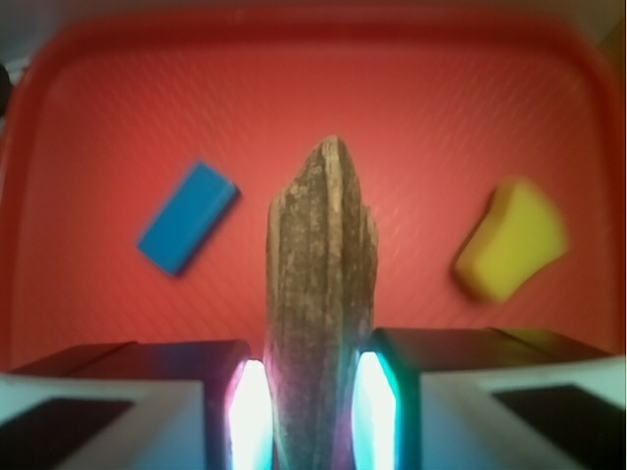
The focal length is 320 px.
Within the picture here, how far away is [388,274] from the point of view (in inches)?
7.42

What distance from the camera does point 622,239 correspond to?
6.92 inches

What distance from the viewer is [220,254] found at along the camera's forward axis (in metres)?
0.196

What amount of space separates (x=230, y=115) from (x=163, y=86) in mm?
54

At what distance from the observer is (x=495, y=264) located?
167 millimetres

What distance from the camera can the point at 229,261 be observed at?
0.641 feet

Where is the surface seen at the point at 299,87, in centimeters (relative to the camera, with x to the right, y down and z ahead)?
(0.1, -10.0, 21.0)

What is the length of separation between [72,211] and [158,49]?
127mm

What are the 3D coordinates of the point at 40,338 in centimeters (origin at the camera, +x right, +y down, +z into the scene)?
(-16.4, 6.3, 19.3)

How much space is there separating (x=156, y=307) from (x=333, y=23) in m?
0.211

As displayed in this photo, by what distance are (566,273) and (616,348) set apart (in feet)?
0.180

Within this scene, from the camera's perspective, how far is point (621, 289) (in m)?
0.174

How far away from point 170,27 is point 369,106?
5.68 inches

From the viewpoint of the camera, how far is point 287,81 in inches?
8.31

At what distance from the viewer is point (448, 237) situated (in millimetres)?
189

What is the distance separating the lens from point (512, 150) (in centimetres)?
19.5

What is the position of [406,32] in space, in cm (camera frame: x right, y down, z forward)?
(7.1, -13.5, 20.3)
